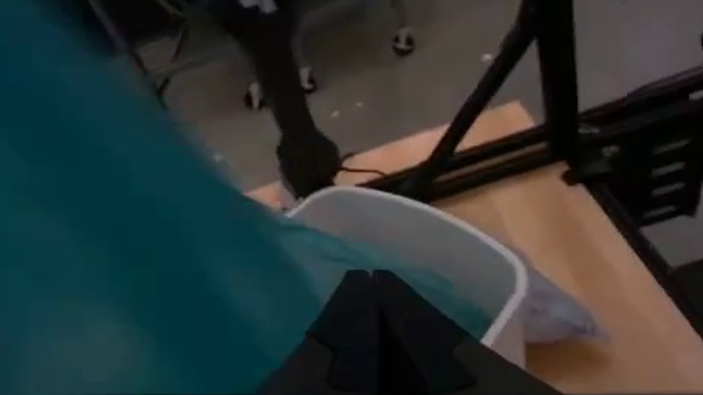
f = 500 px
<question>what depth is point column 346, row 178 at
Measure in m. Digits only.</question>
<answer>0.85</answer>
<question>what depth is point column 517, row 211 at
Measure in m. Digits only.</question>
<answer>0.69</answer>
<question>what depth is point column 250, row 174 at
Measure in m. Digits only.</question>
<answer>2.45</answer>
<question>what depth is point column 590, row 37 at
Measure in m. Digits only.</question>
<answer>2.34</answer>
<question>what depth is point column 632, row 14 at
Measure in m. Digits only.</question>
<answer>2.37</answer>
